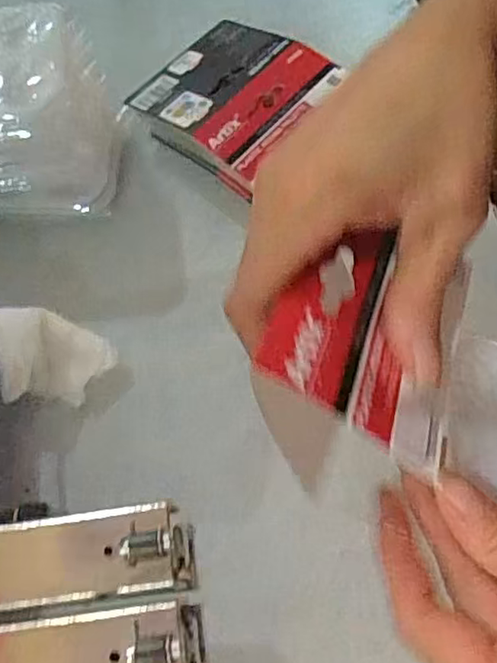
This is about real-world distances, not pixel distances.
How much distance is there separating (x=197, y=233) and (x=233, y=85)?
94 mm

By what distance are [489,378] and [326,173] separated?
0.111 metres

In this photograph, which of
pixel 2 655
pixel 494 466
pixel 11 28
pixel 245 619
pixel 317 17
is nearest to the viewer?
pixel 2 655

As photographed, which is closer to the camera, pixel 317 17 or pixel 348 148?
pixel 348 148

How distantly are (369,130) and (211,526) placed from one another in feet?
0.675

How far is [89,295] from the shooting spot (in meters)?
0.352

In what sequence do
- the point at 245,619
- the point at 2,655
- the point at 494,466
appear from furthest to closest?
the point at 245,619
the point at 494,466
the point at 2,655

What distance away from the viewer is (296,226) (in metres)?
0.179

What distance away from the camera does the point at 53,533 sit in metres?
0.189

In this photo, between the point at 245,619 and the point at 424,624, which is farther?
the point at 245,619

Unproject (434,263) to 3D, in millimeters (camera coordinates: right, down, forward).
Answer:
(57, -21, 184)

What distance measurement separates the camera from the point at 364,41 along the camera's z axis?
476mm

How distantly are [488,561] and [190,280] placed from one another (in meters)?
0.230

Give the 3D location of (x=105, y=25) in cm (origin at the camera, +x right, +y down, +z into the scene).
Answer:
(-11.2, -24.0, 45.7)

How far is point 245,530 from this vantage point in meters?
0.300

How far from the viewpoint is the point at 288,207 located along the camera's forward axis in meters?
0.179

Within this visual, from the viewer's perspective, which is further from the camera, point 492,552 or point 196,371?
point 196,371

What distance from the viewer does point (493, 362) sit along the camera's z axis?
0.776 ft

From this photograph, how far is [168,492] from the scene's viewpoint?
12.07 inches

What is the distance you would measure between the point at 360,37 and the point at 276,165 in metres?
0.349

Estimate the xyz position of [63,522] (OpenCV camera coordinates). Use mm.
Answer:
(-60, 62, 191)

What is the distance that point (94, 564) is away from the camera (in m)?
0.183

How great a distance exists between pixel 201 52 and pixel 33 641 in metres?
0.353
